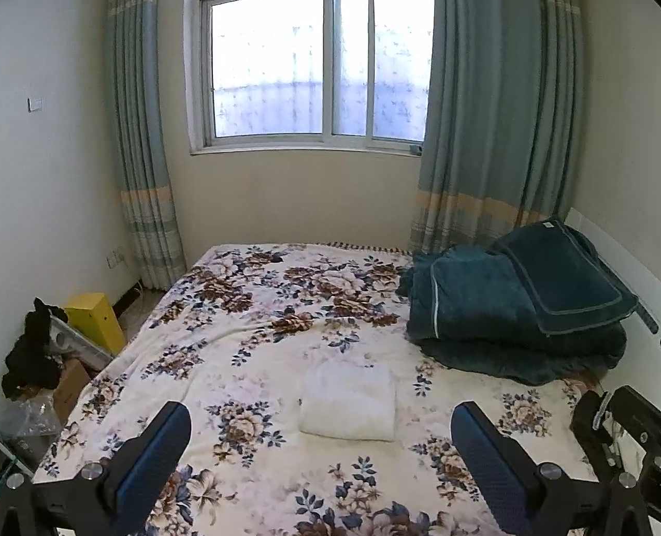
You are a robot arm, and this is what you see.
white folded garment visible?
Yes.

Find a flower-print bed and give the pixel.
column 265, row 331

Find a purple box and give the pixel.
Purple box not found.

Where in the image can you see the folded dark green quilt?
column 518, row 311

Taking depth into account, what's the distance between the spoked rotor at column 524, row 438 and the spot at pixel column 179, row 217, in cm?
Spoked rotor not visible.

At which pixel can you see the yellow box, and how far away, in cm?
column 94, row 321, 128.3 cm

